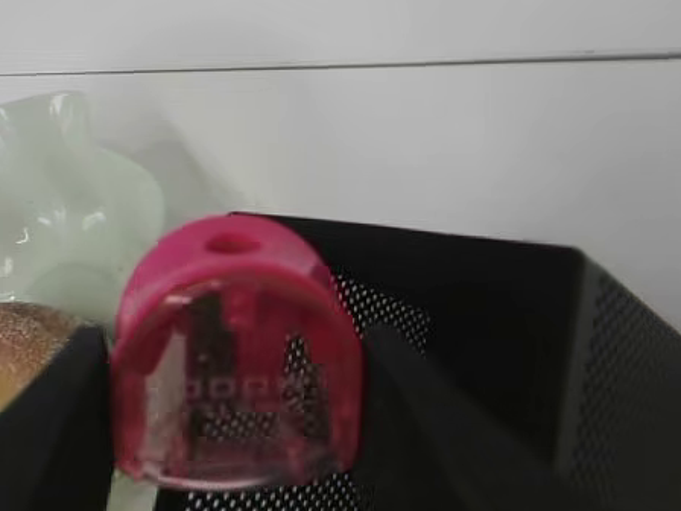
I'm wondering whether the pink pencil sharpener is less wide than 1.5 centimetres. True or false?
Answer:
False.
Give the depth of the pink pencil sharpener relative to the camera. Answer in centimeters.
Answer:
10.3 centimetres.
